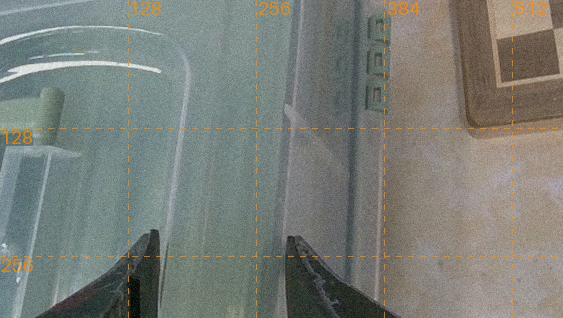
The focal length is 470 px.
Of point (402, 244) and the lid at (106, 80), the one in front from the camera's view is the lid at (106, 80).
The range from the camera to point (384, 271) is 32.4 cm.
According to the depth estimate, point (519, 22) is 31.5 cm from the camera.
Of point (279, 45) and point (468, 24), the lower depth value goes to point (279, 45).
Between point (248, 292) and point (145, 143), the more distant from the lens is point (145, 143).
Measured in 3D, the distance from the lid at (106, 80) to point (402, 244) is 22.1 cm.
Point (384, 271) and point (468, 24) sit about 17.4 cm from each other.
